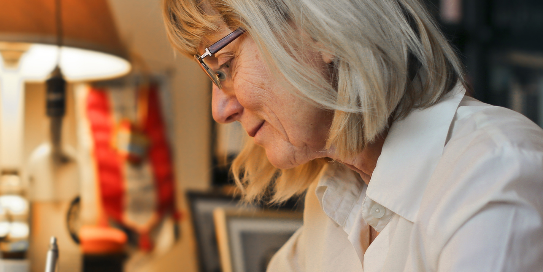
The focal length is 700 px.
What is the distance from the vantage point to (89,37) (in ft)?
4.49

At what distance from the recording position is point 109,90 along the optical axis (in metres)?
1.78

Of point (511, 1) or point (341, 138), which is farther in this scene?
point (511, 1)

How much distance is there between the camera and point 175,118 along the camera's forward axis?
186 centimetres

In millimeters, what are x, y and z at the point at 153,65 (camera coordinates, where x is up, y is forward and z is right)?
(187, 1857, -312)

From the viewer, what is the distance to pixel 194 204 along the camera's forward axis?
5.18ft

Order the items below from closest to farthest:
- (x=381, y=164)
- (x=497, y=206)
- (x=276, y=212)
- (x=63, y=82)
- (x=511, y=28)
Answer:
1. (x=497, y=206)
2. (x=381, y=164)
3. (x=63, y=82)
4. (x=276, y=212)
5. (x=511, y=28)

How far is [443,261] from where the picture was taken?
24.9 inches

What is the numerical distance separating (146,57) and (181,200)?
39cm

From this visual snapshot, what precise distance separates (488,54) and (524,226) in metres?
1.59

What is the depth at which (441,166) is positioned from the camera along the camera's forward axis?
0.75 m

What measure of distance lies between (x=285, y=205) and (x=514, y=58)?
890 millimetres

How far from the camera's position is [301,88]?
33.2 inches

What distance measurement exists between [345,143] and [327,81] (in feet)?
0.26

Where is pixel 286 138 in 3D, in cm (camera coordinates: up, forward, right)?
(0, 91, 2)

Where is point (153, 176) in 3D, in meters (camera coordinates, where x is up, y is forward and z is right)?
(-0.10, 1.79, -0.30)

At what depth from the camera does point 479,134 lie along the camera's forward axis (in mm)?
735

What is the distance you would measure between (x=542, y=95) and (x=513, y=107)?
92 mm

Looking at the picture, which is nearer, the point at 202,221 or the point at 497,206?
the point at 497,206

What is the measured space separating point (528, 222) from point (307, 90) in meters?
0.31

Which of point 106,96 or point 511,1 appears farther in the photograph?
point 511,1

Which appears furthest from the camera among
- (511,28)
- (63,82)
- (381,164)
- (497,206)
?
(511,28)

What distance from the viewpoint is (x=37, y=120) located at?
1.71 m
